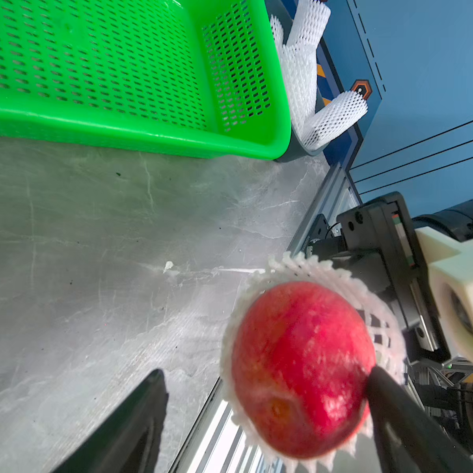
Prompt: State which way the green basket at (157, 76) must move sideways for it to be horizontally centred in the photo.
Response: right

Prompt: Relative to the gripper, is the red apple on the right or the left in this photo?
Response: right

Prompt: Up or down: which image direction moves the gripper away from the green basket at (157, 76)?
Response: down

